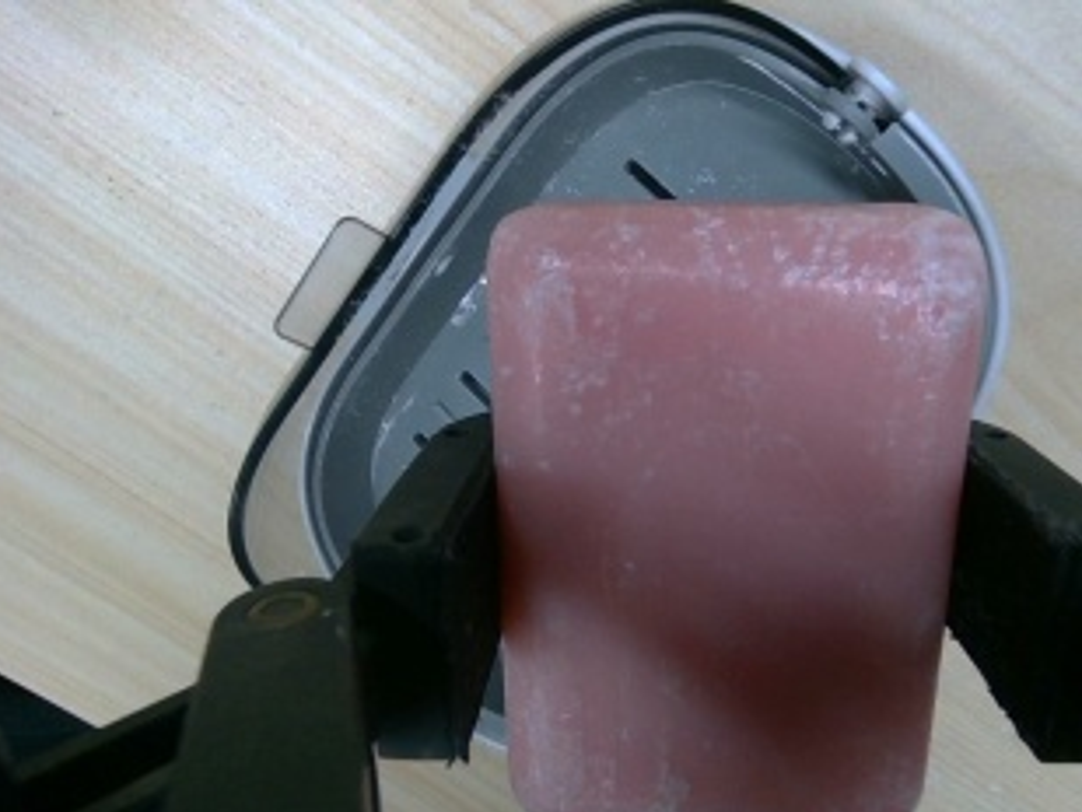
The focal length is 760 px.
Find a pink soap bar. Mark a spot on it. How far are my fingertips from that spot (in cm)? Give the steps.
Where the fingertips would meet: at (710, 463), depth ~ 11.2 cm
Pink soap bar: at (737, 344), depth ~ 6.5 cm
Ahead = object depth - fingertip depth = 6.5 - 11.2 = -4.7 cm
Right of the fingertips ~ -0.1 cm
Down from the fingertips ~ -1.3 cm
Total distance = sqrt(ahead**2 + right**2 + down**2) = sqrt((-4.7)**2 + (-0.1)**2 + (-1.3)**2) = 4.9 cm
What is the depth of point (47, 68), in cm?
15.6
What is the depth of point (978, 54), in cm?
14.1
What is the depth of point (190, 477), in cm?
18.7
